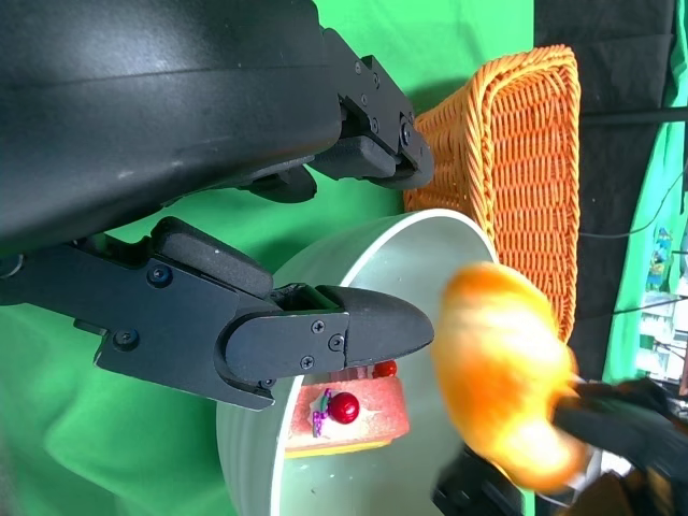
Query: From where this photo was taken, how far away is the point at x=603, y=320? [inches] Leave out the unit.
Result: 36.2
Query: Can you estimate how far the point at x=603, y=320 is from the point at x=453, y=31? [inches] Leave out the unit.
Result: 31.5
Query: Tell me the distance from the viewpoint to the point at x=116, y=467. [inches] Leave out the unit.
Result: 7.7
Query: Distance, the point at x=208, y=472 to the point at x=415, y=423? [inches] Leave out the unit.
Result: 5.3
